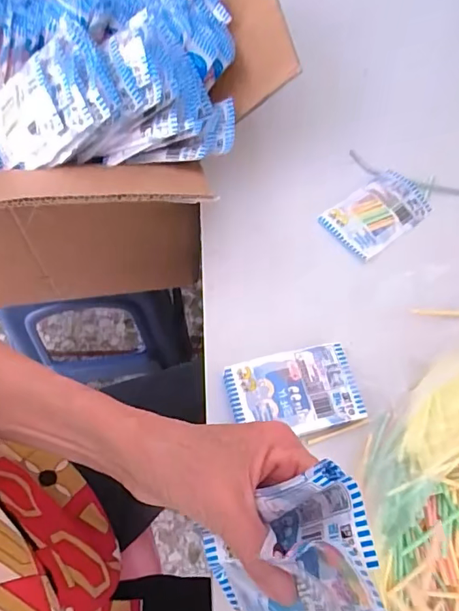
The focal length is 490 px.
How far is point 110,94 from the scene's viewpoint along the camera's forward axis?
45.2 cm

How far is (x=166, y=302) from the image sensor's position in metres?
0.963

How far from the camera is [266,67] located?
0.479 m

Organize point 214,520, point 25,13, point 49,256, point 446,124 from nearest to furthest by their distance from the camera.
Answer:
point 214,520 → point 25,13 → point 49,256 → point 446,124

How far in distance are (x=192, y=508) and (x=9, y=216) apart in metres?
0.422

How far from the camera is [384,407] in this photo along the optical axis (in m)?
0.410

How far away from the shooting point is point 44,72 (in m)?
0.451

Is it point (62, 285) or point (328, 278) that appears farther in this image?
point (62, 285)

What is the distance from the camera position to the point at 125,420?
26.9 centimetres

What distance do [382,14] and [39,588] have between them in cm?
129.8

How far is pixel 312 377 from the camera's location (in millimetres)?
412

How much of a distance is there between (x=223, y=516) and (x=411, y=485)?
0.591 feet

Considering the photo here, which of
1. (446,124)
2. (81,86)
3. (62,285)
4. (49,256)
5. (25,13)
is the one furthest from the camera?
(446,124)

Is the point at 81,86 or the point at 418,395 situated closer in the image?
the point at 418,395

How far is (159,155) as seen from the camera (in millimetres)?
478

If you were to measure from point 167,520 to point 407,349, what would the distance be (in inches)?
29.26

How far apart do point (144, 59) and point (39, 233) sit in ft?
0.766

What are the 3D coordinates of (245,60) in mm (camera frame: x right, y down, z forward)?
(16, -233, 493)

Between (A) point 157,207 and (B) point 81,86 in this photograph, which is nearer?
(B) point 81,86

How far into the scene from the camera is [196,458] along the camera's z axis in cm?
24.8

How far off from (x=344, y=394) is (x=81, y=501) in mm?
273

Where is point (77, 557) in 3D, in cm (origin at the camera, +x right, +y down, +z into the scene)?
(-12.5, 20.8, 38.7)

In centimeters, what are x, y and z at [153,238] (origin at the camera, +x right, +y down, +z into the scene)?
(-8.9, -7.6, 58.3)
